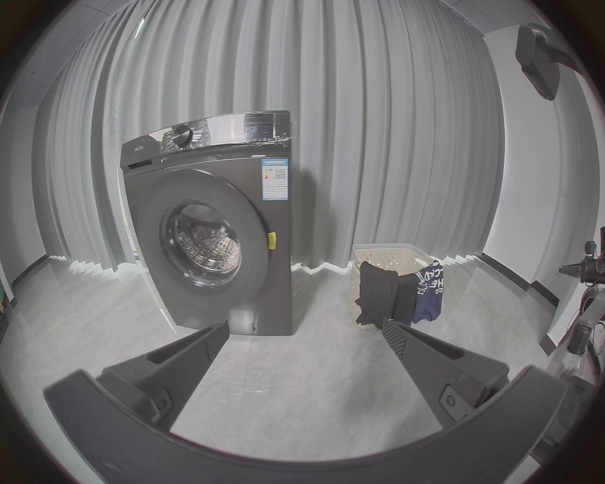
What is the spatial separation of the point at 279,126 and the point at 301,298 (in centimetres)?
83.9

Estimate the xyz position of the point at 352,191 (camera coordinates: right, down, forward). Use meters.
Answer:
(0.315, -0.308, 0.970)

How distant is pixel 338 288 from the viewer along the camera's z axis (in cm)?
100.6

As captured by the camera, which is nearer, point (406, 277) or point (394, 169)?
point (406, 277)

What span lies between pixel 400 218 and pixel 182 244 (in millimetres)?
1302

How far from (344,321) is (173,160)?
3.115ft

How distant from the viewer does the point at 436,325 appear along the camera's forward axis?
66.8 centimetres

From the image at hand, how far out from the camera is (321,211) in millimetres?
1027

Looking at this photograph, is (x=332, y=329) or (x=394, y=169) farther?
(x=394, y=169)

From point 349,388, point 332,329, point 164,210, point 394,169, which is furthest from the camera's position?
point 394,169

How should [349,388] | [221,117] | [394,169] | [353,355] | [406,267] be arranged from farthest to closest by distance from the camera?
1. [394,169]
2. [406,267]
3. [353,355]
4. [349,388]
5. [221,117]

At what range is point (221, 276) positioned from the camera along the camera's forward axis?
52.6cm

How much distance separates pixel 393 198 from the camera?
3.414ft

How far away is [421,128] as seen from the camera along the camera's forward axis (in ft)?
2.781

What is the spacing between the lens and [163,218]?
1.368ft

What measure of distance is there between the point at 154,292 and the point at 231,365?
2.620 feet

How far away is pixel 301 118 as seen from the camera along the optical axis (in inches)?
32.96

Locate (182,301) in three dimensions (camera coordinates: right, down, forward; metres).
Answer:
(-0.493, 0.247, 0.562)

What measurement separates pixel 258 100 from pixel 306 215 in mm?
752

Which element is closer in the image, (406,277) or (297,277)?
(406,277)

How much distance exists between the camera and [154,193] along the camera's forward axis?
0.370m

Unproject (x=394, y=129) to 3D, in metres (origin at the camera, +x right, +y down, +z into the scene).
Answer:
(0.620, -0.747, 0.868)

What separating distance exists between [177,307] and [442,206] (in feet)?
6.018
